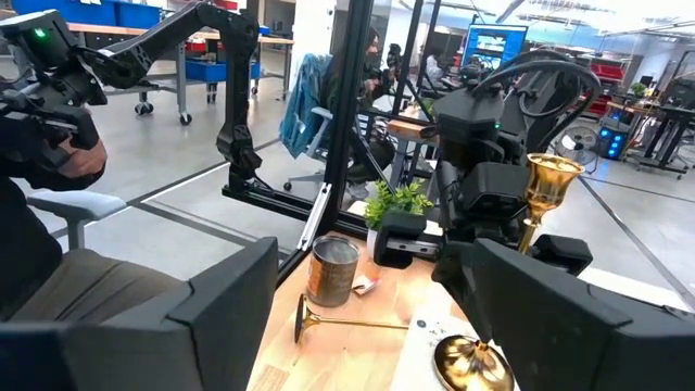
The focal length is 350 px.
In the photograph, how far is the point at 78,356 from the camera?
37 mm

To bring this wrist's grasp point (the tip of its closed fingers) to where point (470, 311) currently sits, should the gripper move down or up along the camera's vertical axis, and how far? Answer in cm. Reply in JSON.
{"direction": "down", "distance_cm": 8.3}

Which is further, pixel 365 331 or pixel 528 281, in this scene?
pixel 365 331

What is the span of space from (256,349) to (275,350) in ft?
1.402

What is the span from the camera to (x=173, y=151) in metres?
3.144

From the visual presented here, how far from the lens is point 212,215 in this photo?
2261mm

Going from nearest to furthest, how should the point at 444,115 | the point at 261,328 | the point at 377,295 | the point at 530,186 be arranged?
the point at 261,328 → the point at 530,186 → the point at 444,115 → the point at 377,295

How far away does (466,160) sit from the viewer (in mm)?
353

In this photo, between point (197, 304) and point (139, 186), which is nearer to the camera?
point (197, 304)

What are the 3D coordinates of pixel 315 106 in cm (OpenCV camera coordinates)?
(-7.2, -21.7, 86.7)

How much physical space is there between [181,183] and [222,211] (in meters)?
0.531

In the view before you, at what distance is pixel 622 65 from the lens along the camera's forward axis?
496.2 cm

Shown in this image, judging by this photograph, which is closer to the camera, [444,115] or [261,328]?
[261,328]

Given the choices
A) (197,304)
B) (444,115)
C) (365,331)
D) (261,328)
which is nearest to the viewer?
(197,304)

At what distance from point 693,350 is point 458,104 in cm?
32.2

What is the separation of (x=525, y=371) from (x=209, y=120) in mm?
4580

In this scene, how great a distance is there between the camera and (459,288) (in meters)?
0.324

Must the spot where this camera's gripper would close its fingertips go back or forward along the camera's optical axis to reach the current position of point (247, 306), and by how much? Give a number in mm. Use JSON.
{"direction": "back", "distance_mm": 28}

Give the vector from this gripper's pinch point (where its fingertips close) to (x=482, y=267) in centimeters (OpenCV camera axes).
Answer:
(2.9, 0.2, -0.9)

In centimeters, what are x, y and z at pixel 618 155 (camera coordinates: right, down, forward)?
(420.5, -60.3, 534.7)

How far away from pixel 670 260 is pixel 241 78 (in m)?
3.478

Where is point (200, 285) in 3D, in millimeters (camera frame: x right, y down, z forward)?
(-30, 19, 73)

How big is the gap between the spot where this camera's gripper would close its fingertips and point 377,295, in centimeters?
52.7

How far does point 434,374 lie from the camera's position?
48.0 cm

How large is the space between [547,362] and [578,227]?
3566mm

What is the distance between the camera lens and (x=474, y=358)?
478mm

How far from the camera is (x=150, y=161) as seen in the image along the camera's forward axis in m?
2.901
